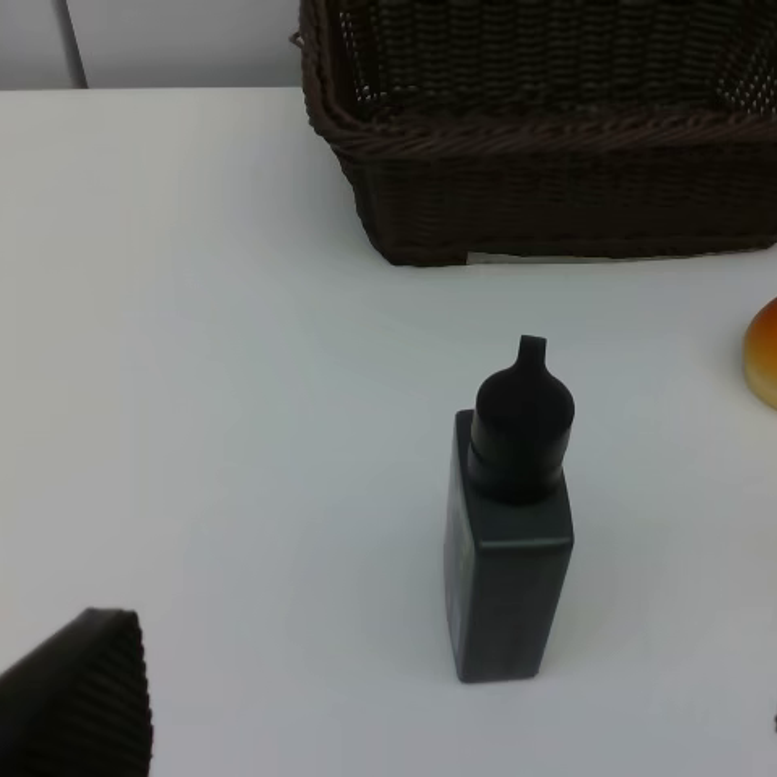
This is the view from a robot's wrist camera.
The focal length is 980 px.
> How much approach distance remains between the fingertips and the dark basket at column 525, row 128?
14.3 in
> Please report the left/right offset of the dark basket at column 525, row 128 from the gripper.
right 1.5 in
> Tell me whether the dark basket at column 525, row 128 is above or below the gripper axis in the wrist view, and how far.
up 0.4 in
